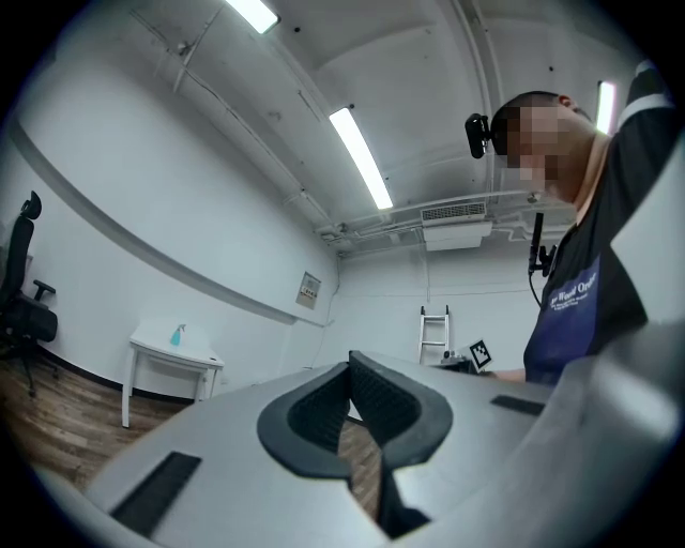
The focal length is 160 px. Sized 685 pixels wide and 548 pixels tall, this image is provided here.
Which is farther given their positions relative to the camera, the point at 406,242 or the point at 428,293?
the point at 406,242

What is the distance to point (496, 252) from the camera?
2141 millimetres

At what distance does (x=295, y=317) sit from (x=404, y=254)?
2287mm

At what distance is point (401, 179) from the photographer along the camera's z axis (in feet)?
6.993

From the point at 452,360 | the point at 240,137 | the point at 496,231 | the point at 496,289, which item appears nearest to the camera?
the point at 452,360

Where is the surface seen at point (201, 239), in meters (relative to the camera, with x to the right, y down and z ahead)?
(-1.536, -0.360, 1.363)

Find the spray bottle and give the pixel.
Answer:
(177,334)

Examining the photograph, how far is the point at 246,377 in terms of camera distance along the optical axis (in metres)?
1.758

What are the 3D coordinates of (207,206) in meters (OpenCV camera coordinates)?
(-1.552, -0.747, 1.397)

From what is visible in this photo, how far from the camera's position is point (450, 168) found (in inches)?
70.37

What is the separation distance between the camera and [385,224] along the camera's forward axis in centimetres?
274.4

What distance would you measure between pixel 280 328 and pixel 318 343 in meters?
0.848

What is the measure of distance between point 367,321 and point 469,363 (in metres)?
2.527

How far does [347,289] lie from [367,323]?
0.854 meters

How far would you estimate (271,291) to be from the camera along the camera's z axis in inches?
83.14

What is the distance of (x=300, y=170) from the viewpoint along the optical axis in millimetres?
2062

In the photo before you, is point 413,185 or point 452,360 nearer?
point 452,360

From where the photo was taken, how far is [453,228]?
202.1 centimetres
